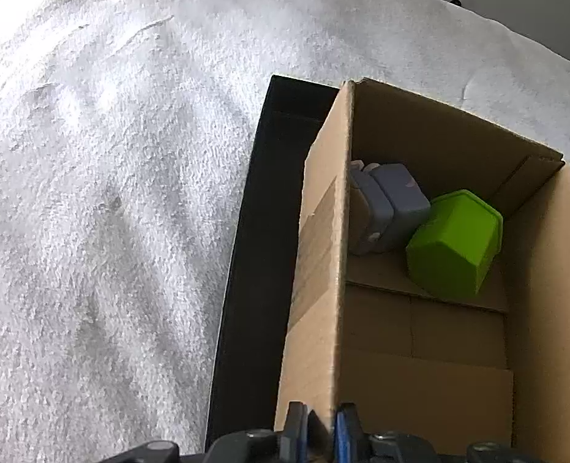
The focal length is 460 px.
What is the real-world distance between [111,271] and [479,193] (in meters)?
0.23

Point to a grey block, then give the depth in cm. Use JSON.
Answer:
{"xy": [387, 201], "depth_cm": 25.1}

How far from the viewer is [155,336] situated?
238 mm

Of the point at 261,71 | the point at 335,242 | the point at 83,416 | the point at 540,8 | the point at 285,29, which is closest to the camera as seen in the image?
the point at 335,242

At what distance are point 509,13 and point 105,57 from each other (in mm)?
1492

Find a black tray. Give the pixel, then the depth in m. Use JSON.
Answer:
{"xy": [231, 288], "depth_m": 0.247}

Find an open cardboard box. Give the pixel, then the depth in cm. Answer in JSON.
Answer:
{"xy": [550, 288], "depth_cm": 23.5}

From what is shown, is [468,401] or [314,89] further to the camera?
[314,89]

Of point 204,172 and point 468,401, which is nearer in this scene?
point 468,401

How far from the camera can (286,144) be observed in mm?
326

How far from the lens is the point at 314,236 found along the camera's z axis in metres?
0.22

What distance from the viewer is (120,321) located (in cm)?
23.8

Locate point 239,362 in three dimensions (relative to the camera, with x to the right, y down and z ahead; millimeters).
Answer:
(-25, 68, 233)

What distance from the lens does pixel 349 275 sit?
265mm

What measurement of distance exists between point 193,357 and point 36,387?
0.300ft

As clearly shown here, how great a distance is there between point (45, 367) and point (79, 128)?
0.18m

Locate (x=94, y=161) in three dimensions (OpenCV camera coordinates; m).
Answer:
(-0.131, -0.052, 0.296)

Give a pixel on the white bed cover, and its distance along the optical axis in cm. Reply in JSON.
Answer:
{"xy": [22, 201], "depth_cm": 27.1}

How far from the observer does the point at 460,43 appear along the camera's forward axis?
508 millimetres

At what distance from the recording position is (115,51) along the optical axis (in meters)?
0.38

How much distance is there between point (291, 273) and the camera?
0.27 meters

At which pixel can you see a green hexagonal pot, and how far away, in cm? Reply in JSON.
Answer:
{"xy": [455, 245], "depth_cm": 24.0}
